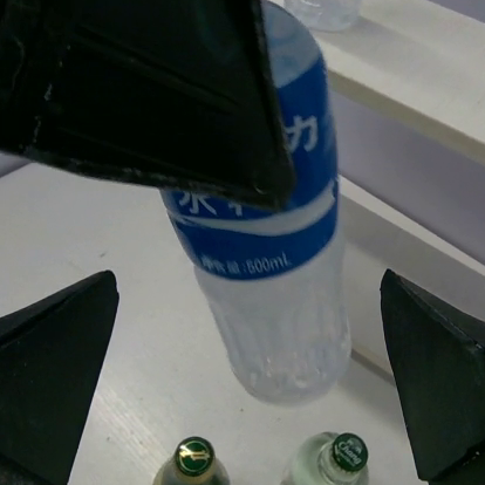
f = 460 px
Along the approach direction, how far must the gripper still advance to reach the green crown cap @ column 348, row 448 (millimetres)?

I'd say 9mm.

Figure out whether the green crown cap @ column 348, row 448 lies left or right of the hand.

I'd say right.

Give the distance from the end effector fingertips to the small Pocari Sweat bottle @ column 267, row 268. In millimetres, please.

It measures 8mm.

